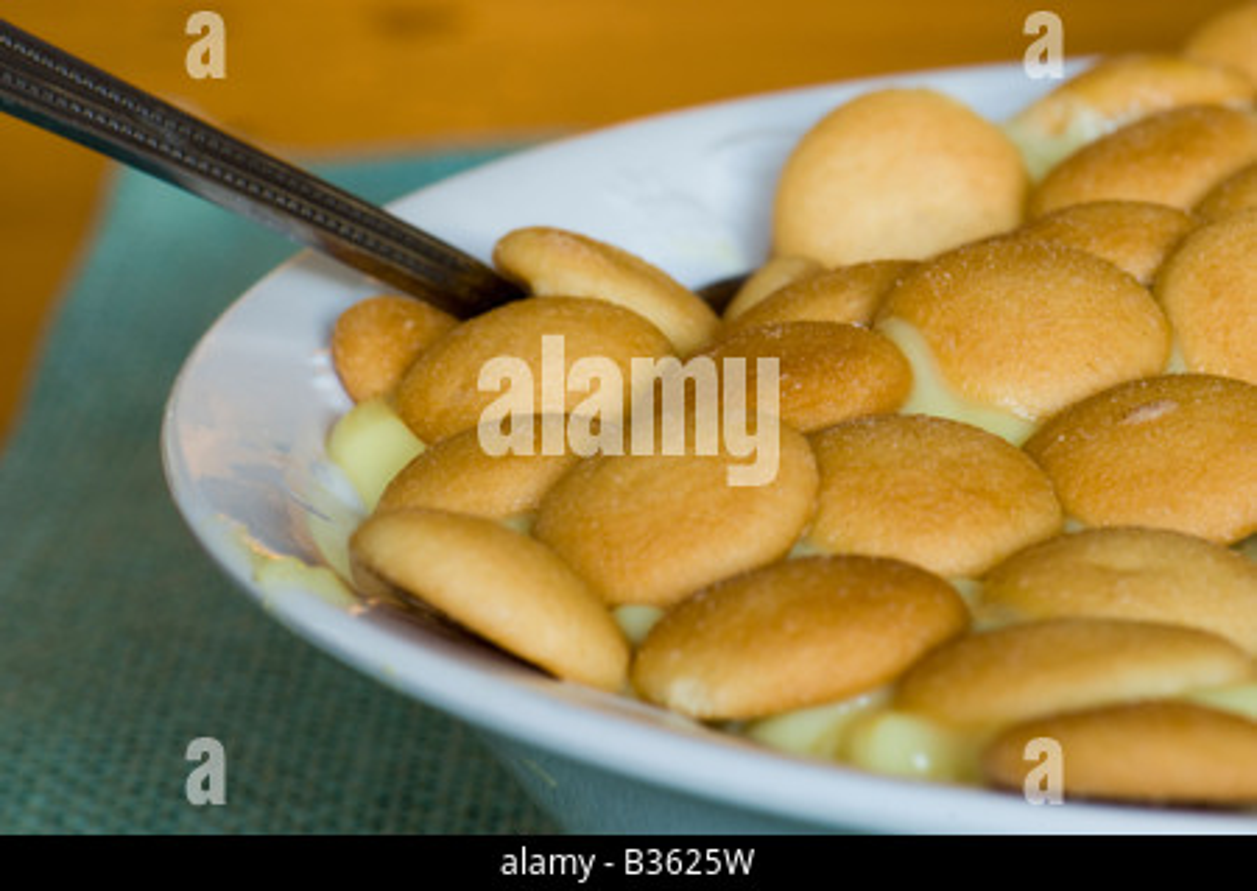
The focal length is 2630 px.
Relative to the camera, is the point at x=833, y=375 nearer than the round cookie near x=794, y=638? True or false? Answer: false
From the viewpoint of this shot, is the point at x=420, y=400 under 290 mm away? True or false? Answer: false
So how far away from us is the point at x=101, y=115 in this picture? No need to be exact. Answer in a sentence. Answer: The point at x=101, y=115 has a depth from the camera of 357 mm.
How far would I have to move to get from the point at x=420, y=400 to the round cookie near x=794, y=638 in a straight line? No need to be exact. Answer in a sentence. Answer: The vector from the point at x=420, y=400 to the round cookie near x=794, y=638 has a length of 98 mm.
Say the depth of the point at x=937, y=523. No need to be exact. Answer in a sentence. Answer: The point at x=937, y=523 sits 326 mm from the camera.
How much distance lies between the point at x=101, y=115 and the point at x=833, y=375, point to point? No need to be exact. Answer in a sentence. Answer: The direct distance between the point at x=101, y=115 and the point at x=833, y=375 works out to 105 mm.
